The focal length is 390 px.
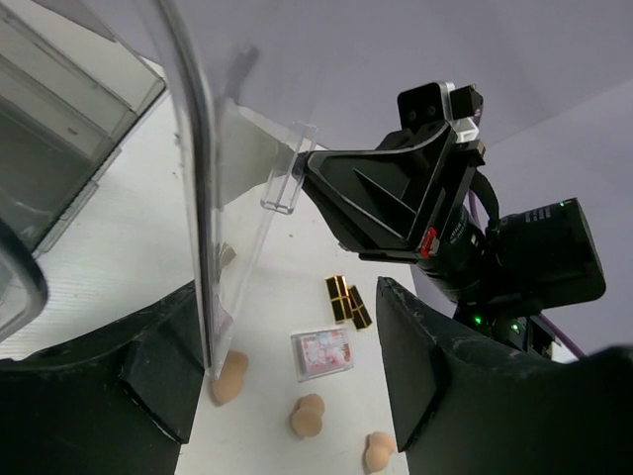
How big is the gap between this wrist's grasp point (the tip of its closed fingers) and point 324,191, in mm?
82

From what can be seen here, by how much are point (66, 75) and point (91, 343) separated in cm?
33.5

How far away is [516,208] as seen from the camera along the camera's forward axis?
82.1 cm

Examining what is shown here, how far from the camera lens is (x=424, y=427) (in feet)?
0.28

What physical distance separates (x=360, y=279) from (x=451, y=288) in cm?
41.9

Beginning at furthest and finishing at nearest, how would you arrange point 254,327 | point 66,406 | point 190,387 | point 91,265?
point 254,327
point 91,265
point 190,387
point 66,406

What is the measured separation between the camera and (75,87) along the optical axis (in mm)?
332

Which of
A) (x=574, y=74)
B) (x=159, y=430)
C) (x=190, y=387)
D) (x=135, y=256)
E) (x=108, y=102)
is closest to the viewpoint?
(x=159, y=430)

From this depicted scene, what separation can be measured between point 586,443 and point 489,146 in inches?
37.31

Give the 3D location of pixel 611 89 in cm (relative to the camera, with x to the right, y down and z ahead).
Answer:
(57.8, -29.0, 73.3)

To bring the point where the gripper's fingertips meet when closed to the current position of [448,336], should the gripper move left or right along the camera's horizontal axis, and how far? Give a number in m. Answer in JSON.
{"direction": "right", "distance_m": 0.036}

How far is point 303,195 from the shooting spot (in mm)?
682

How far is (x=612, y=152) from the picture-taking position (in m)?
0.72

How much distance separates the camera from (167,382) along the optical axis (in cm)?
10.1

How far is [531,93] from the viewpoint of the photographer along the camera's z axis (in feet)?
2.38

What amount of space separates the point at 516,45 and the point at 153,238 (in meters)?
0.62

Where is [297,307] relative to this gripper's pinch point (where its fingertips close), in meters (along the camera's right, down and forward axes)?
(-0.012, 0.081, 0.426)

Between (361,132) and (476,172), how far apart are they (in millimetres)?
522

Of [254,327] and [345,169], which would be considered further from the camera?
[254,327]

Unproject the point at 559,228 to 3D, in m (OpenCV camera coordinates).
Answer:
(0.171, -0.009, 0.263)

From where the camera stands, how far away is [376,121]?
2.436 feet

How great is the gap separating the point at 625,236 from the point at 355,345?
524 mm

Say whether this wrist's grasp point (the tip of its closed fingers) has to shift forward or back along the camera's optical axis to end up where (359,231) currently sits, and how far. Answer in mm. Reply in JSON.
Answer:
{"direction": "forward", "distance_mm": 94}

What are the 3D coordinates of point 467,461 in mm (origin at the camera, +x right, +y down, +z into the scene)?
(28, 39, 69)

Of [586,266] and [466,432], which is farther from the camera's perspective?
[586,266]

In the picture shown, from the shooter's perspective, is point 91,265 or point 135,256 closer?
point 91,265

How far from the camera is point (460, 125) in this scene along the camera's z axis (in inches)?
11.83
